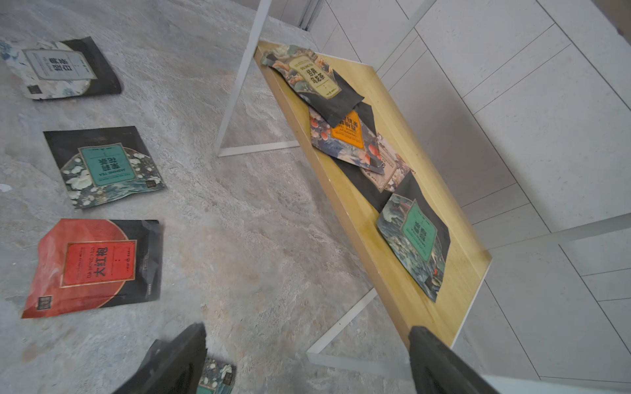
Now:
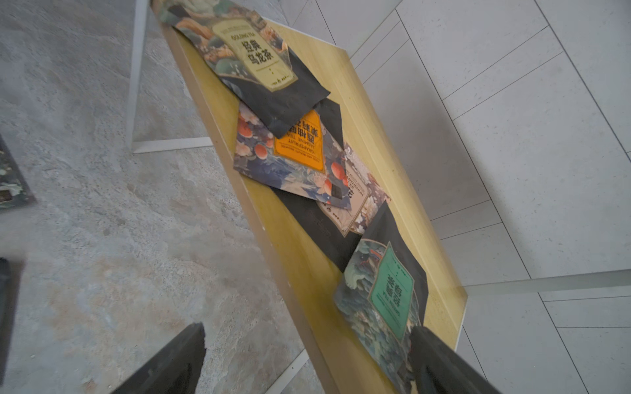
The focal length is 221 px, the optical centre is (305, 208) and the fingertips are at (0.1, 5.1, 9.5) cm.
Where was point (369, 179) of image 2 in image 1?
[397, 158]
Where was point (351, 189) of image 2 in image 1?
[384, 162]
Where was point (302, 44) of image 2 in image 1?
[340, 66]
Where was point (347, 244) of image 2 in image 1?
[383, 196]
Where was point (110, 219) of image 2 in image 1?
[208, 201]
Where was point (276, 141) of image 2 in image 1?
[332, 130]
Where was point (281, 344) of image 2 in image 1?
[329, 304]
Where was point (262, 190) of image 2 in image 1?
[326, 158]
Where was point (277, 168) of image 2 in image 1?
[334, 146]
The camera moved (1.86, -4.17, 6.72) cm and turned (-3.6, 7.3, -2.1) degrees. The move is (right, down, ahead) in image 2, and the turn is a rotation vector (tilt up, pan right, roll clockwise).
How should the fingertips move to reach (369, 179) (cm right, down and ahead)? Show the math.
Same point in image 1: (397, 158)
Lens distortion: small
Corrected for the turn = (397, 158) rotated by (3.6, -7.3, 2.1) degrees = (369, 149)
Parallax in y = 149 − 179 = -30 px
Pixels from centre = 149 − 208 = -59 px
Depth = (focal length × move down − pixels from centre × move ahead) ÷ parallax = (221 × (-4.17) − (-59) × 6.72) ÷ (-30) = (-921.57 − (-396.48)) ÷ (-30) = -525.09 ÷ (-30) = 17.5 cm
Right of the camera ≈ 5.0 cm
Down from the camera ≈ -2.1 cm
From the fingertips = (right, down, depth) − fingertips = (5.0, -2.1, 17.5) − (0.1, 5.1, 9.5) = (4.9, -7.2, 8.0) cm
Between the fingers? no
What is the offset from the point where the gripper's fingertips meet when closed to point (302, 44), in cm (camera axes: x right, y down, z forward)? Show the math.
Same point in image 1: (340, 66)
Lens distortion: small
Corrected for the turn = (340, 66) rotated by (3.6, -7.3, 2.1) degrees = (318, 49)
Parallax in x = 318 − 302 = 16 px
Pixels from centre = 318 − 305 = 13 px
Depth = (focal length × move right − pixels from centre × move ahead) ÷ parallax = (221 × 1.86 − 13 × 6.72) ÷ 16 = (411.06 − 87.36) ÷ 16 = 323.7 ÷ 16 = 20.2 cm
Right of the camera ≈ -0.3 cm
Down from the camera ≈ -14.0 cm
From the fingertips = (right, down, depth) − fingertips = (-0.3, -14.0, 20.2) − (0.1, 5.1, 9.5) = (-0.4, -19.1, 10.7) cm
Between the fingers? no
